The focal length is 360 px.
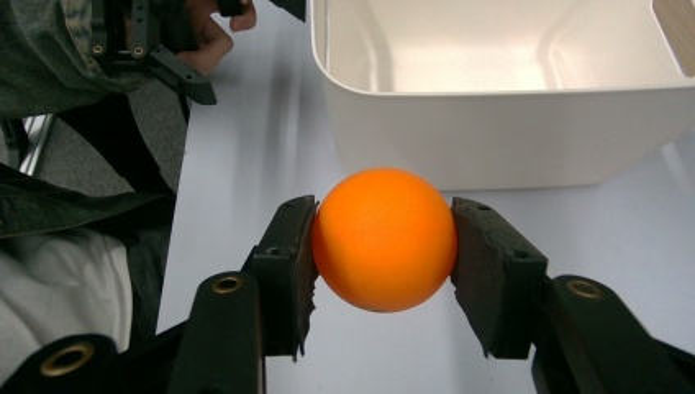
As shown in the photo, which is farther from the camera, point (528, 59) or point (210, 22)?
point (528, 59)

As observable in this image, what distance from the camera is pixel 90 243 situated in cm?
42.5

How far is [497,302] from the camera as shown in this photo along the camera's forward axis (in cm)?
7.1

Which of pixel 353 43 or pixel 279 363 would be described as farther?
pixel 353 43

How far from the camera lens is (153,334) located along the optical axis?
39.7cm

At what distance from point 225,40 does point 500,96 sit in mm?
240

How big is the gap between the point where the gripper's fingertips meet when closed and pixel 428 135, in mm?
125

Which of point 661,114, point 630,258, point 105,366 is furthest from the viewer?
point 630,258

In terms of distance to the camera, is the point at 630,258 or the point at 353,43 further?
the point at 353,43

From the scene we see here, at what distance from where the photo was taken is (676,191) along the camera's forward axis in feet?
1.016

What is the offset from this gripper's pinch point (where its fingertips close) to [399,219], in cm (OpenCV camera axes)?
(0.3, -0.1, -3.0)

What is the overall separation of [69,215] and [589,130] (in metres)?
0.503

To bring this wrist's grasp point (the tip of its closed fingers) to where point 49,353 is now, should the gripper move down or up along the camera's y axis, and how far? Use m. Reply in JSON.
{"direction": "down", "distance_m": 0.017}

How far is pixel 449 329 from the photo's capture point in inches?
10.84

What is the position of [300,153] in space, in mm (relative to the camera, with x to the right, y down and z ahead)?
(-44, -41, 340)

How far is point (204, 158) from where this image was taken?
0.341 m

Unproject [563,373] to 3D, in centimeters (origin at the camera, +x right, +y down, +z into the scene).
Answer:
(3.8, 3.1, 6.2)

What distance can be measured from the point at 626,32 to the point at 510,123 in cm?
19.3

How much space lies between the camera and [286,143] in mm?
344

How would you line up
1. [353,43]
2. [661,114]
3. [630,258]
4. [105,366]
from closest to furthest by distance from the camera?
1. [105,366]
2. [661,114]
3. [630,258]
4. [353,43]

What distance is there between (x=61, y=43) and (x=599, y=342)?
0.369 metres

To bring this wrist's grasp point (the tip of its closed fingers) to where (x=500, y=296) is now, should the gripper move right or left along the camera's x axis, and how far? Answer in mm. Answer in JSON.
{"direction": "right", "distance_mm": 22}

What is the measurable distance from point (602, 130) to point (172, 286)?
1.090 ft

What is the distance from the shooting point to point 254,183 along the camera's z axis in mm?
330

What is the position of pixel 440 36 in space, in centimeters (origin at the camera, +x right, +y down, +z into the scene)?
(9.6, -16.4, 36.5)

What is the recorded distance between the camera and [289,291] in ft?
0.232

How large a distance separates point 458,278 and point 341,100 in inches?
5.23
